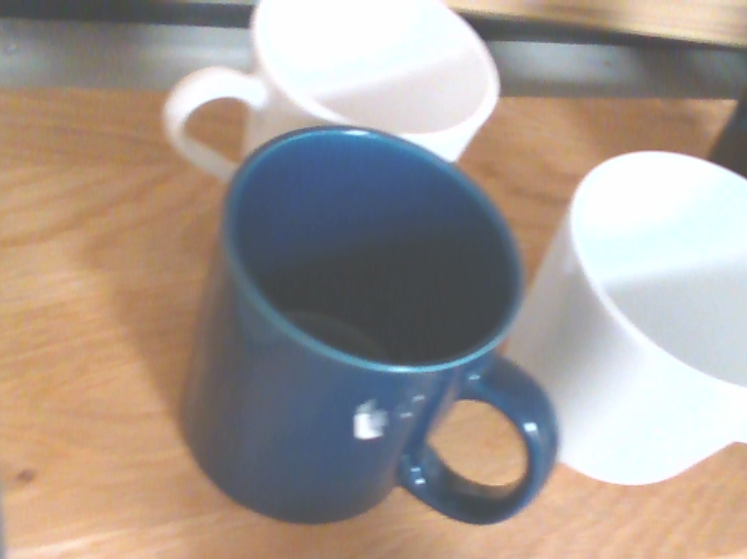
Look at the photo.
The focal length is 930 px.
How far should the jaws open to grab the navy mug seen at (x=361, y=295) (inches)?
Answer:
3.6
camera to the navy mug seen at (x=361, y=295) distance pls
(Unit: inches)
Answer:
13.3
